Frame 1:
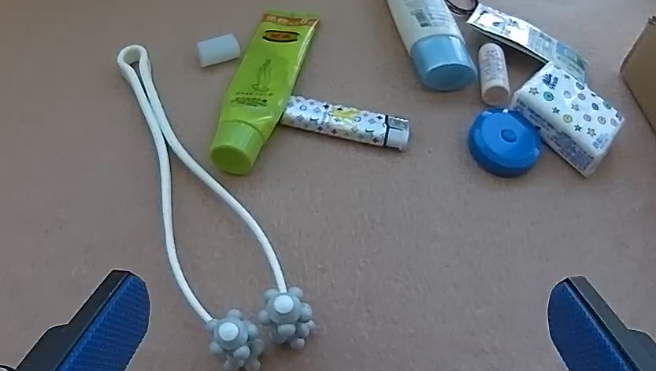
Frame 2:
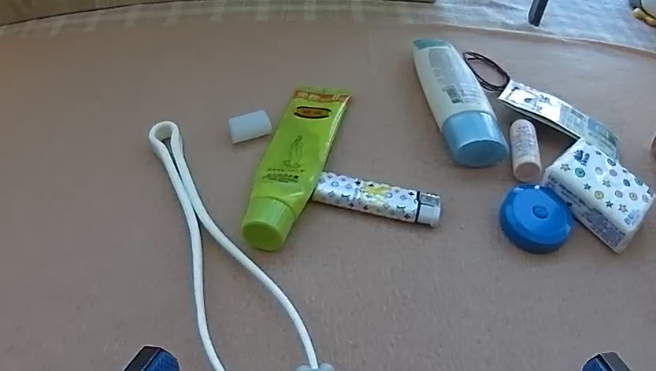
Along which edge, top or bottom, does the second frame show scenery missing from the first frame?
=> top
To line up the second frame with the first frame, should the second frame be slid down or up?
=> up
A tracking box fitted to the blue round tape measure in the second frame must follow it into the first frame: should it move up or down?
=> up
